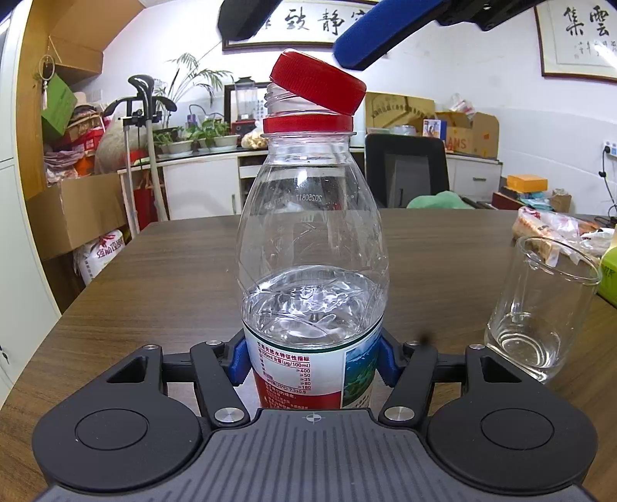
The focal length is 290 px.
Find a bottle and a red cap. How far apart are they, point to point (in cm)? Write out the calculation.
Bottle: at (313, 279), depth ~ 8.5 cm
Red cap: at (311, 79), depth ~ 6.6 cm
Gap across the image ~ 5.4 cm
Depth gap = 8.5 - 6.6 = 1.9 cm
Distance = sqrt(gap across the image**2 + depth gap**2) = sqrt(5.4**2 + 1.9**2) = 5.7 cm
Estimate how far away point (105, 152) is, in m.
1.311
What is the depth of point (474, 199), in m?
1.630
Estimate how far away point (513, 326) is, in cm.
15.2
